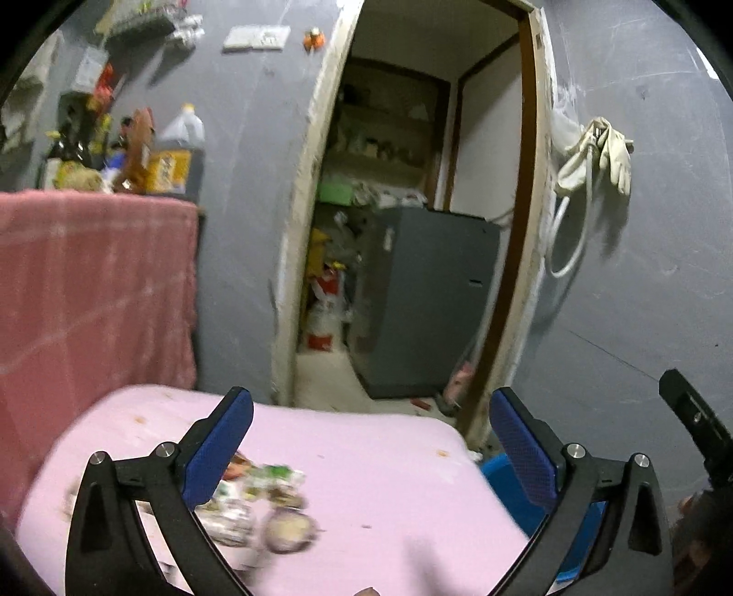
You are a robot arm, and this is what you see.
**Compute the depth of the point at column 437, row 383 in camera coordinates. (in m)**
1.282

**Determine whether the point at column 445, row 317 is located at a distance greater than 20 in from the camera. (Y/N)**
Y.

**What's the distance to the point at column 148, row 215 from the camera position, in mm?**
311

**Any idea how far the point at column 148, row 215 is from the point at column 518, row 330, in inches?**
39.2

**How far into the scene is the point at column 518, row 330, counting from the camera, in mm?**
828

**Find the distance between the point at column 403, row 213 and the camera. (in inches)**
39.8

